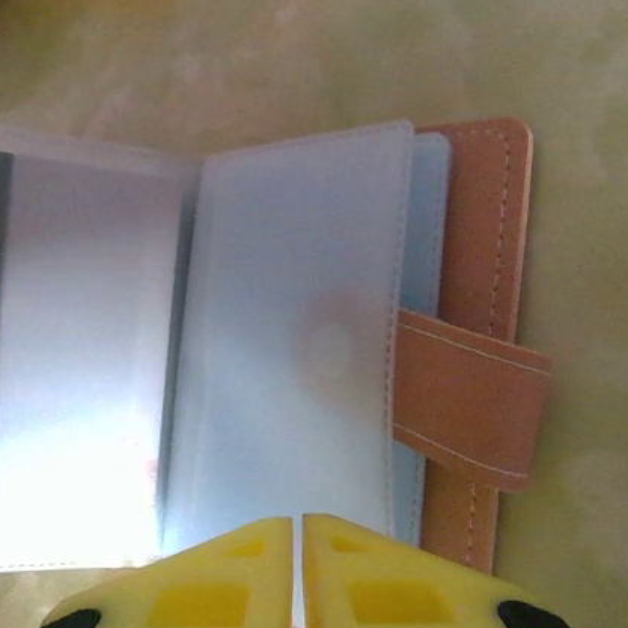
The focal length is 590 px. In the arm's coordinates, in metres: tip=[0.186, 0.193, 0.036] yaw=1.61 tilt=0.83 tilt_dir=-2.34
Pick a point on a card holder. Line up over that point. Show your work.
Card holder: at (298, 344)
Where the gripper would land: (381, 514)
Offset right in the picture ≈ -0.007 m
Offset up in the picture ≈ 0.032 m
Picture right, in the arm's axes = (cos(yaw), sin(yaw)) = (cos(1.61), sin(1.61)) = (-0.039, 0.999)
Picture up, in the arm's axes = (-sin(yaw), cos(yaw)) = (-0.999, -0.039)
Move = offset right · picture right + offset up · picture up = -0.007 · (-0.039, 0.999) + 0.032 · (-0.999, -0.039) = (-0.032, -0.008) m
Goal = tip + move = (0.186, 0.193) + (-0.032, -0.008) = (0.154, 0.185) m
Distance to move = √((-0.032)² + (-0.008)²) = 0.033 m
Lined up before the move (within 0.02 m)? 0.033 ≥ 0.02, so no
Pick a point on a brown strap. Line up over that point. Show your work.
Brown strap: at (467, 405)
Where the gripper would land: (381, 514)
Offset right in the picture ≈ 0.024 m
Offset up in the picture ≈ 0.021 m
Picture right, in the arm's axes = (cos(yaw), sin(yaw)) = (cos(1.61), sin(1.61)) = (-0.039, 0.999)
Picture up, in the arm's axes = (-sin(yaw), cos(yaw)) = (-0.999, -0.039)
Move = offset right · picture right + offset up · picture up = 0.024 · (-0.039, 0.999) + 0.021 · (-0.999, -0.039) = (-0.022, 0.023) m
Goal = tip + move = (0.186, 0.193) + (-0.022, 0.023) = (0.164, 0.216) m
Distance to move = √((-0.022)² + 0.023²) = 0.032 m
Lined up before the move (within 0.02 m)? 0.032 ≥ 0.02, so no
